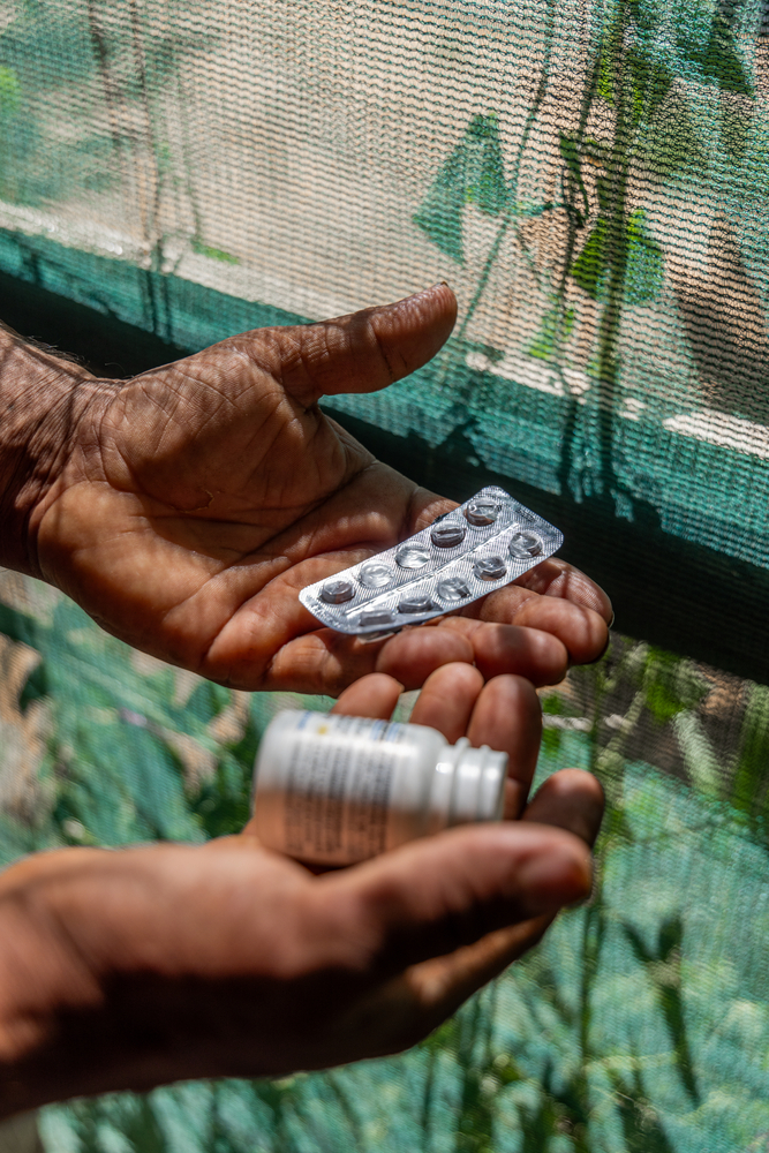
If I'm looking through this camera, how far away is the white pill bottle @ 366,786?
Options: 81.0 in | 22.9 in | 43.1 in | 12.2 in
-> 12.2 in
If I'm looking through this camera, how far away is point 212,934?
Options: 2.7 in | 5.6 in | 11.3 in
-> 11.3 in
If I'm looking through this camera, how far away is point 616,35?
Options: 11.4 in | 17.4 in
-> 17.4 in
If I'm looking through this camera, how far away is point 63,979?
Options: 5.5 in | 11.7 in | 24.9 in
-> 11.7 in
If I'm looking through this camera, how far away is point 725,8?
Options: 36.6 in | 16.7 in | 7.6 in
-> 16.7 in
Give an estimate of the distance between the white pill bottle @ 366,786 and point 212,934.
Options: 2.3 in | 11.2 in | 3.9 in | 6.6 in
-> 2.3 in
